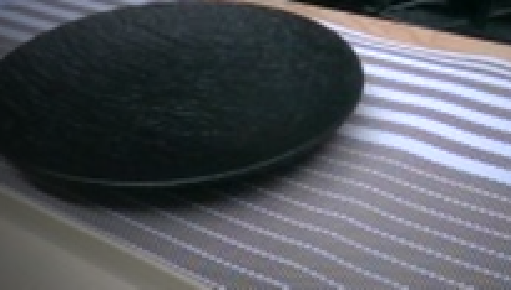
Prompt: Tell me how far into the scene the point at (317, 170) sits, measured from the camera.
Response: roughly 31.9 cm

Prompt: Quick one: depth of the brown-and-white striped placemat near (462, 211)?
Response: roughly 29.2 cm

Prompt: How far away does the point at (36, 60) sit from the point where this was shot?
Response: roughly 38.6 cm

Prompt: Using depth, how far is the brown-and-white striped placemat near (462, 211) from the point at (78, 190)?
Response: roughly 17.8 cm

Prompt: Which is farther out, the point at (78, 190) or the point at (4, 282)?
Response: the point at (78, 190)

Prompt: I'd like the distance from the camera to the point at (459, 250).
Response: roughly 27.1 cm

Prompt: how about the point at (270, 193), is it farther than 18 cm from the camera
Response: yes

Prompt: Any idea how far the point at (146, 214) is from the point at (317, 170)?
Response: roughly 8.7 cm

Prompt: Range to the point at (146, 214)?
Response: roughly 29.1 cm

